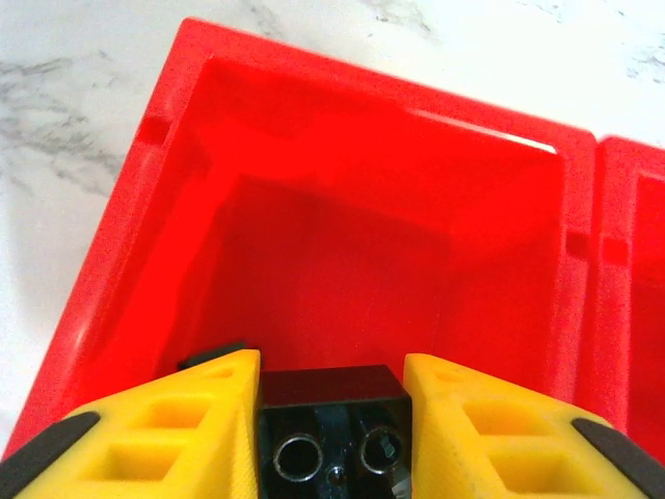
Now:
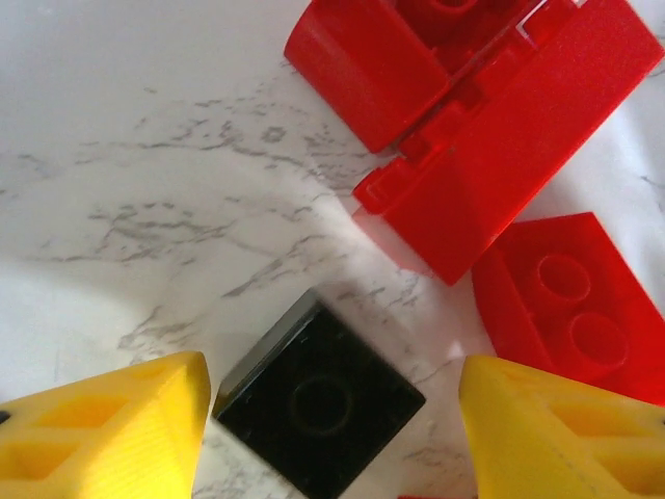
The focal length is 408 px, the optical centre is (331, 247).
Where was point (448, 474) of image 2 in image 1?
out of view
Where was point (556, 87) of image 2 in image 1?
out of view
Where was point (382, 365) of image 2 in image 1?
moved
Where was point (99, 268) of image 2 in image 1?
out of view
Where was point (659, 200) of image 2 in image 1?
out of view
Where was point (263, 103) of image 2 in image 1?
out of view
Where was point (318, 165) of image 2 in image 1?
out of view
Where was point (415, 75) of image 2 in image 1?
out of view
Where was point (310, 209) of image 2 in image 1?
out of view
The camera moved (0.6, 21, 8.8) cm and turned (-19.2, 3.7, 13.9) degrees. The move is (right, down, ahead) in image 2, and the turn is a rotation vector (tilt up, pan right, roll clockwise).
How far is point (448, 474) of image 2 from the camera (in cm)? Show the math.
Match in image 1: out of view, so can't triangulate
Depth by eye ≈ 11.3 cm
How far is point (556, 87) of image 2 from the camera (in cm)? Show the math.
Match in image 1: out of view, so can't triangulate
Depth by eye ≈ 7.6 cm
